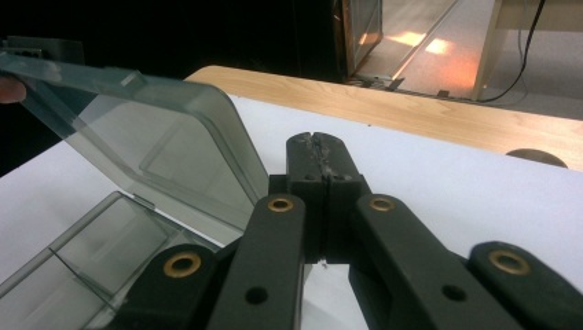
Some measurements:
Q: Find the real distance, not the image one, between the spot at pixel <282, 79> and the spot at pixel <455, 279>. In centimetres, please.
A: 47.2
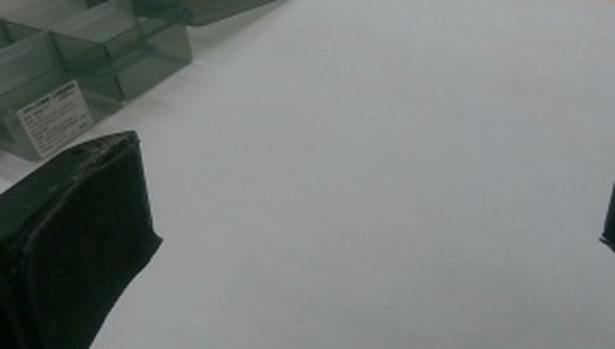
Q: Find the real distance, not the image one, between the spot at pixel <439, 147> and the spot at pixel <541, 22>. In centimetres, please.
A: 17.6
